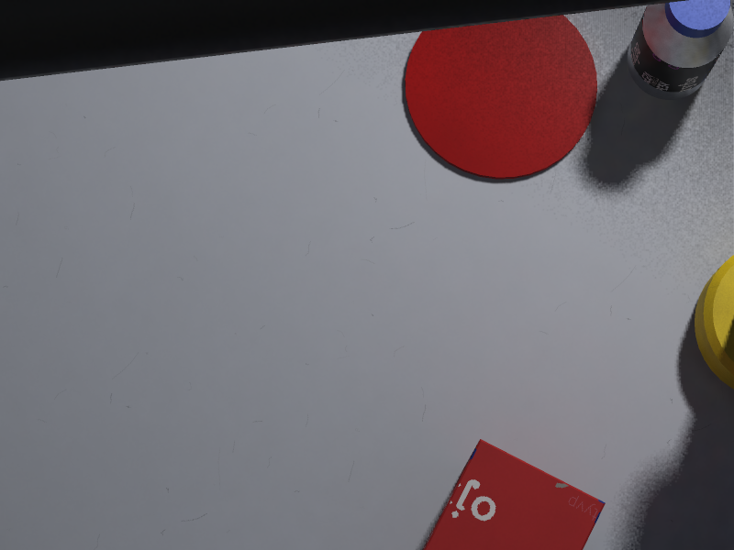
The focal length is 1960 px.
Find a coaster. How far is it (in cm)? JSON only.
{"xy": [502, 94], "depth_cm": 104.0}
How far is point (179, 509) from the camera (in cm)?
100.2
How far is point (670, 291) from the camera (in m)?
1.024
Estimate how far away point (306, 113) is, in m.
1.042
